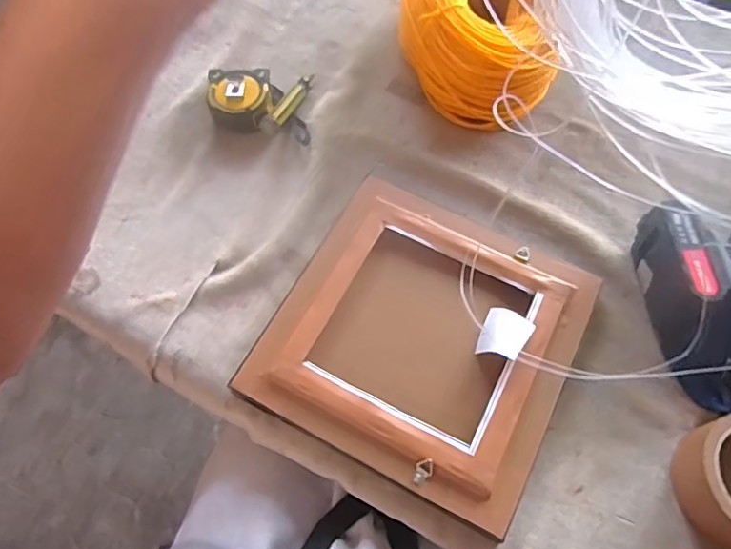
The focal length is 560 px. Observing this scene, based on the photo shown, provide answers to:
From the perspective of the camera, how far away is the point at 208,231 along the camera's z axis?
550mm

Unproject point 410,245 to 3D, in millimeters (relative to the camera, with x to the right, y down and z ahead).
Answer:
(42, -27, 526)

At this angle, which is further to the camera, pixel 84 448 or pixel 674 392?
pixel 84 448

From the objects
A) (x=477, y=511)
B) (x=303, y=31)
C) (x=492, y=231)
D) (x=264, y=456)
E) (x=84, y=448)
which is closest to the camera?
(x=477, y=511)

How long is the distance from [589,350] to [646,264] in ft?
0.340

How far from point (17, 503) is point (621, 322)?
1.190 m

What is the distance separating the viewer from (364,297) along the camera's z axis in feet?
1.648

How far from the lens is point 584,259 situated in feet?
1.784

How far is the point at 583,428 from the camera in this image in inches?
18.89

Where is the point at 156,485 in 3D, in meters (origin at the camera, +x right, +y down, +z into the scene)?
(-0.434, 0.439, 1.154)

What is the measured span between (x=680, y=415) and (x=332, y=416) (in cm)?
30.1

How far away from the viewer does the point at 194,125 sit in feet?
1.990

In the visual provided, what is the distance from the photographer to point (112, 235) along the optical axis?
0.546 meters

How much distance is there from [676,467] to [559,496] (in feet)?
0.339

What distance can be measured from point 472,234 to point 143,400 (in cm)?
91.8

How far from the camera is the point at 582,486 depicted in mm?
455

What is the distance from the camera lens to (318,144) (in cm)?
58.6

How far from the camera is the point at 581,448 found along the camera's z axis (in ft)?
1.541

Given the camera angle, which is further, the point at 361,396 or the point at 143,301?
the point at 143,301

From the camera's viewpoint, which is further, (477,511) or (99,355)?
(99,355)

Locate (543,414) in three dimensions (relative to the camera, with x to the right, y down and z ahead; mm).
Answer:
(148, 116, 464)

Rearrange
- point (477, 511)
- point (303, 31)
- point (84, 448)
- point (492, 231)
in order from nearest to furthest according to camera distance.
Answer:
1. point (477, 511)
2. point (492, 231)
3. point (303, 31)
4. point (84, 448)

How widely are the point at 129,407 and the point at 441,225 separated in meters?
0.944
